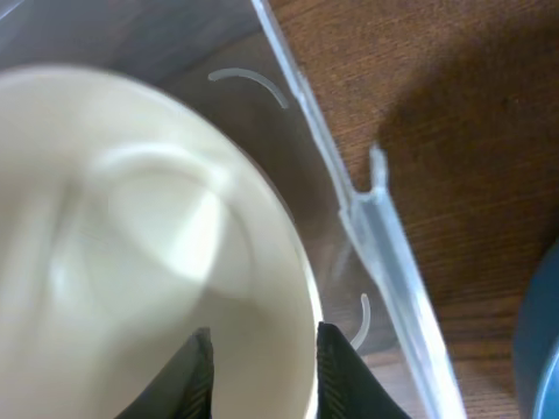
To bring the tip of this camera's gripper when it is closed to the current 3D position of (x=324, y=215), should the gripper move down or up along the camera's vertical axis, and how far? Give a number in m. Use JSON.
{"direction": "up", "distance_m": 0.032}

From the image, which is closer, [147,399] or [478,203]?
[147,399]

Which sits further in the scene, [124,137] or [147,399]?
[124,137]

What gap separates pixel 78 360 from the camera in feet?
0.673

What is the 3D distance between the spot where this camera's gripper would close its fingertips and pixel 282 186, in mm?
92

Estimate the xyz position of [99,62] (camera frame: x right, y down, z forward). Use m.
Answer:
(-0.090, -0.073, 0.181)

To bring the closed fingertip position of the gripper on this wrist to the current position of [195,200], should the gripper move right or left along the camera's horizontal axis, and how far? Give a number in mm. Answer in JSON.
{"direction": "left", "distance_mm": 34}

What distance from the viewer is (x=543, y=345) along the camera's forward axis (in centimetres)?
10.8

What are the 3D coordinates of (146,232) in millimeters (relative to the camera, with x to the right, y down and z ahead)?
(-68, 12, 189)

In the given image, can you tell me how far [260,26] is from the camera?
0.531ft

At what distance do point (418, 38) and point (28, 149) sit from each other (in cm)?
17.9

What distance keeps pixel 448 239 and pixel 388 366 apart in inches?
2.64

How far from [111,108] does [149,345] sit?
12.8cm

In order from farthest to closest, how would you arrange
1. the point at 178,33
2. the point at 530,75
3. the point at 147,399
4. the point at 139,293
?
1. the point at 139,293
2. the point at 178,33
3. the point at 530,75
4. the point at 147,399

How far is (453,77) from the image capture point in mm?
151

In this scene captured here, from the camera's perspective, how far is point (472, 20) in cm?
14.5

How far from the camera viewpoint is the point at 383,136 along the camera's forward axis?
0.161 m

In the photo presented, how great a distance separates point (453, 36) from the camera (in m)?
0.148

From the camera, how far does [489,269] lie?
0.163m

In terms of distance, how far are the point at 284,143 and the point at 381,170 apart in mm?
43

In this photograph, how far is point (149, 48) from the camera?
0.174 metres

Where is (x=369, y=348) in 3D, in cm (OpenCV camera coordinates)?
(4.2, 6.6, 18.2)

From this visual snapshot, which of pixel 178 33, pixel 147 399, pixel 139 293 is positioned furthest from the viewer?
pixel 139 293

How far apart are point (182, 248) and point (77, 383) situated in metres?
0.102

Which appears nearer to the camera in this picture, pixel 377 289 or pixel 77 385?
pixel 377 289

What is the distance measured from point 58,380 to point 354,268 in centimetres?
17.2

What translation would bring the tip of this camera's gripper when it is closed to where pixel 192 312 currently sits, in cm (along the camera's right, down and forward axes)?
(-3.9, 1.9, 10.0)
